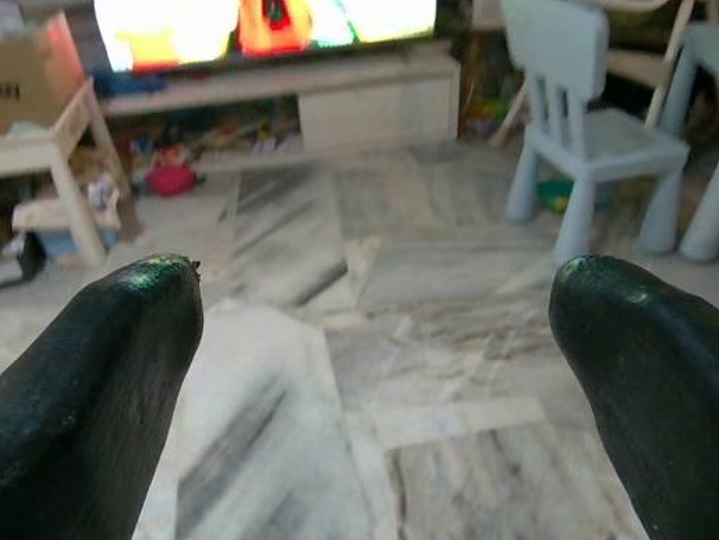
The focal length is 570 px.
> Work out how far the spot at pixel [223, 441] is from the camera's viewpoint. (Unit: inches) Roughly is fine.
43 in
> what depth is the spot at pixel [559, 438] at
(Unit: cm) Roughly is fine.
106 cm
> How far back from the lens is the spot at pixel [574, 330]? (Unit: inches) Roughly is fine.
4 in
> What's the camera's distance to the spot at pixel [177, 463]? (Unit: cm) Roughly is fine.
105 cm
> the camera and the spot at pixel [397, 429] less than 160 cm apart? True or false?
true
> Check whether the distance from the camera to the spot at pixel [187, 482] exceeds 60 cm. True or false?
true
